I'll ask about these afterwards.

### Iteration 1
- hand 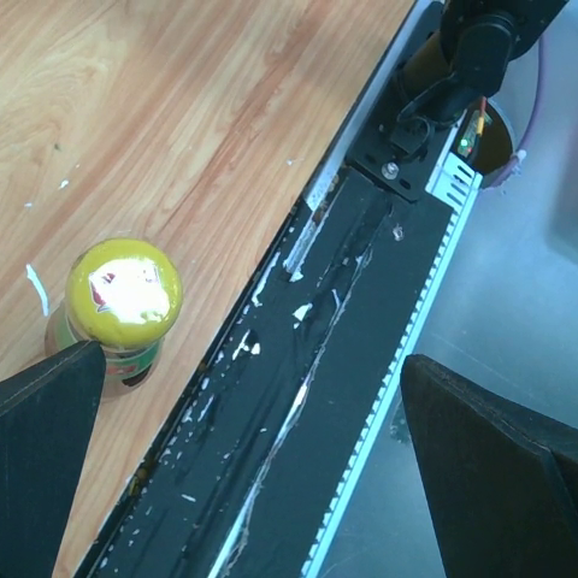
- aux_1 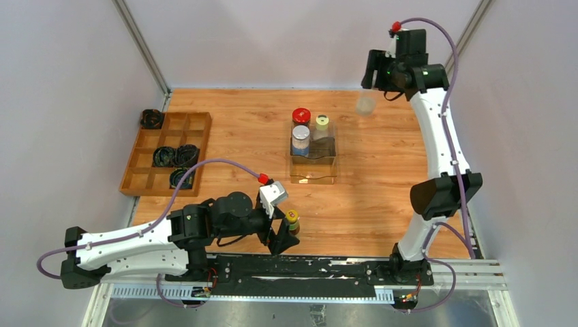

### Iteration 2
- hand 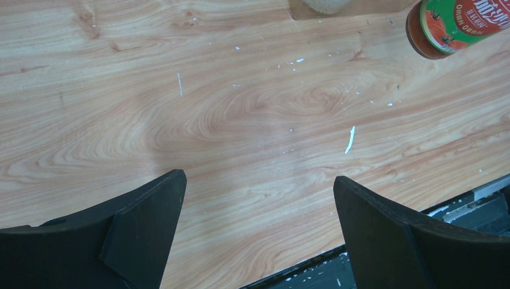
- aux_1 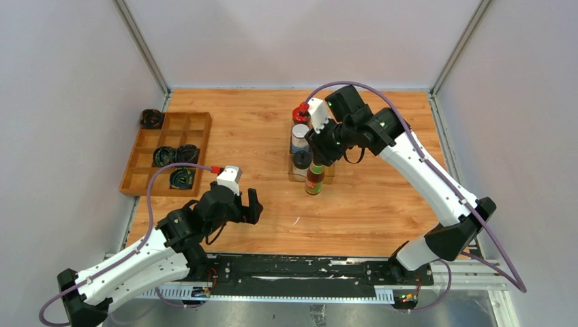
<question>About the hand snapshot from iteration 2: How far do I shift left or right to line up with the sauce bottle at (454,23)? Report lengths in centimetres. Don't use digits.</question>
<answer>right fifteen centimetres</answer>
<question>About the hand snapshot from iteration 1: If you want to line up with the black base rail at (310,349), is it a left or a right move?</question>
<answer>right</answer>
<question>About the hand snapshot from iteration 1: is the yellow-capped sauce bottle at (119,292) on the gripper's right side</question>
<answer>no</answer>
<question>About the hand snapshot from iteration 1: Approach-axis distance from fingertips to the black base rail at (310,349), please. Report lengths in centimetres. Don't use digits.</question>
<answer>thirteen centimetres</answer>
